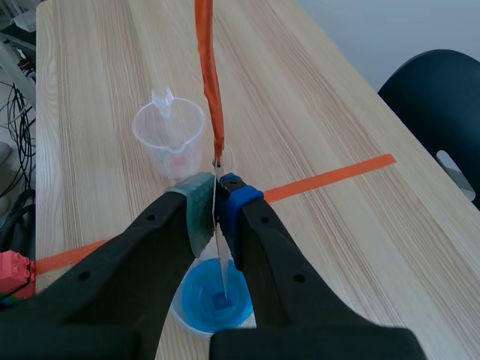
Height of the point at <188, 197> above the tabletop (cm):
28
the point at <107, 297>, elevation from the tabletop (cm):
31
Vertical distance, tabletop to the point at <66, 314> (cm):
31
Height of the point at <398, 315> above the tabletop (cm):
0
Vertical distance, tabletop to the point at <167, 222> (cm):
29
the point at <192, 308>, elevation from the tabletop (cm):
2
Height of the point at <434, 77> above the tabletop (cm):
4
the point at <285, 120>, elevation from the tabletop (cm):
0
